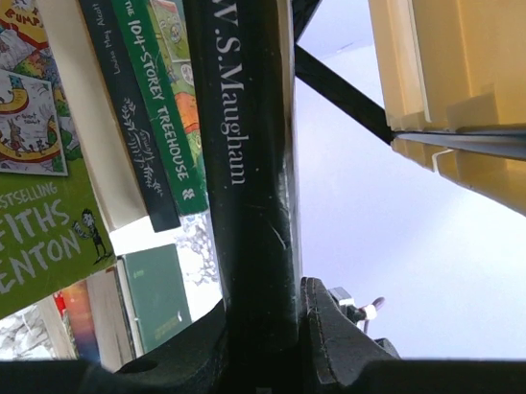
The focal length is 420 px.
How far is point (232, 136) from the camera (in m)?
0.077
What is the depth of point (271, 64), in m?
0.073
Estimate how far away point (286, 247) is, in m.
0.085
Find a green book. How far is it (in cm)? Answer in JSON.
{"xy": [159, 107], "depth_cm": 26.2}
